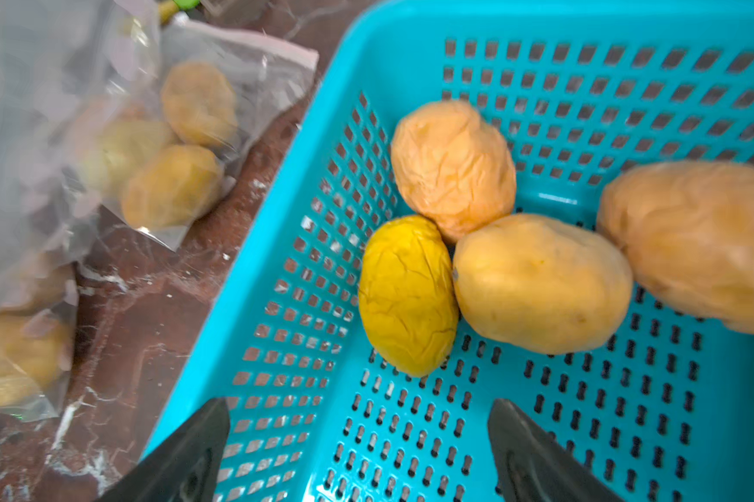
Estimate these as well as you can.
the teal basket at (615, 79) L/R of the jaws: right
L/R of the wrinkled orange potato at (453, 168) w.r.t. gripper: right
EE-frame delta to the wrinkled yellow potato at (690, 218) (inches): right: 5.8 / up: 1.6 / forward: 2.3
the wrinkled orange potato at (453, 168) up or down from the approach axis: up
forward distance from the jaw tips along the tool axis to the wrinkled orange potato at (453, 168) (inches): 4.0
